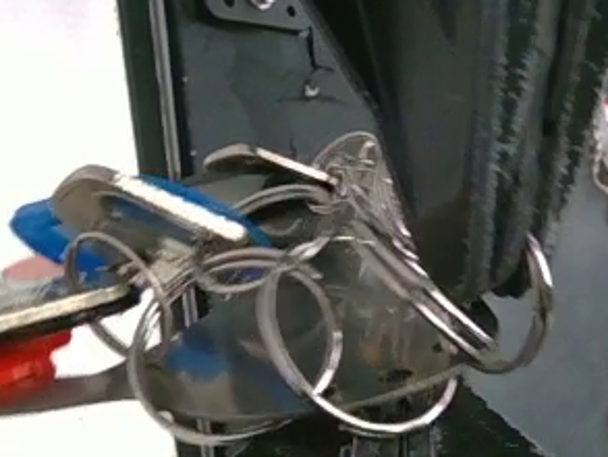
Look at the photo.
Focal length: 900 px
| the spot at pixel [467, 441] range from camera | 9 cm |
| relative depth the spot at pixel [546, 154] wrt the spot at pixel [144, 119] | -32 cm |
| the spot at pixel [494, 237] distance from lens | 11 cm |
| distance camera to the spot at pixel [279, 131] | 47 cm |
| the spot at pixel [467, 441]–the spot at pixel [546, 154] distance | 4 cm |
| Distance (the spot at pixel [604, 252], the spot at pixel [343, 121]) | 28 cm |
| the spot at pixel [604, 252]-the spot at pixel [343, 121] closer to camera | the spot at pixel [343, 121] |
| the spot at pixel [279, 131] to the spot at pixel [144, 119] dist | 8 cm |
